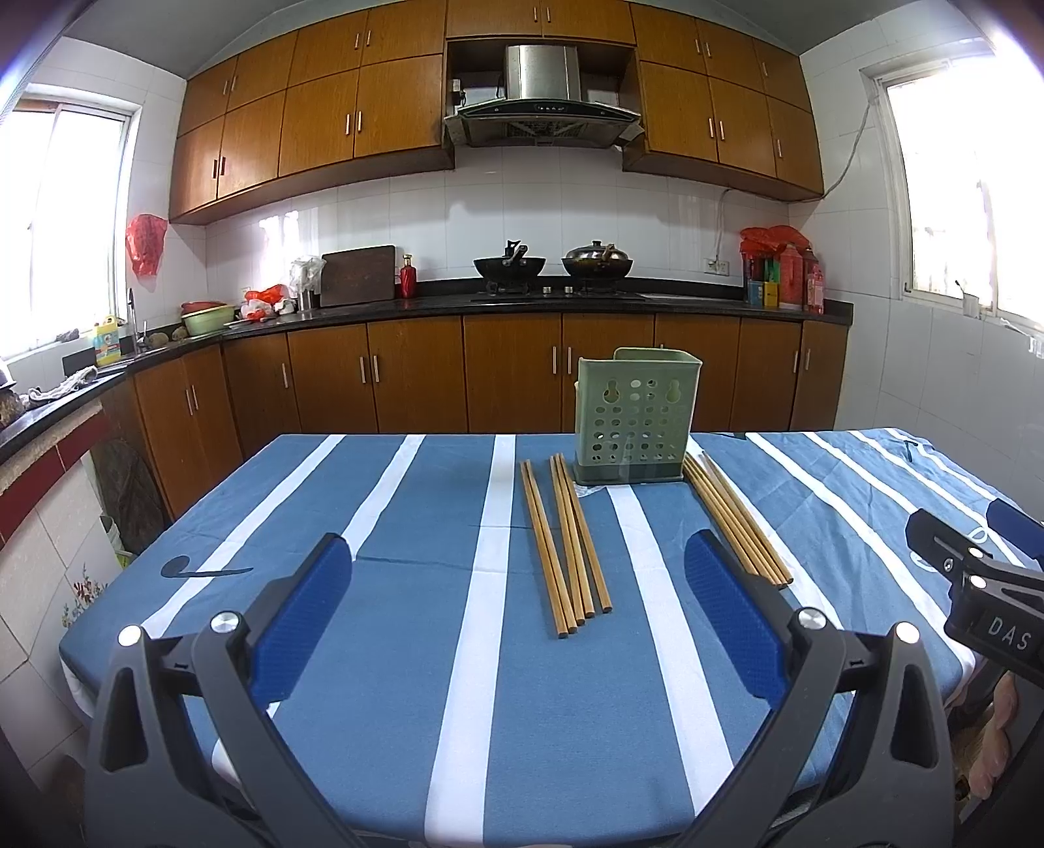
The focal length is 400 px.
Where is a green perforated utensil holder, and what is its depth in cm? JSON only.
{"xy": [636, 398], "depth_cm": 40.1}
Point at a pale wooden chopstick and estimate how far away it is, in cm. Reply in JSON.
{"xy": [563, 505], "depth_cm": 38.8}
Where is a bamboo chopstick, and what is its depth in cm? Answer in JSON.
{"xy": [556, 460], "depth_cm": 48.3}
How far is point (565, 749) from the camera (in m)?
0.16
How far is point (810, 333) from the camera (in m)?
1.50
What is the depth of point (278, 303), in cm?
179.7
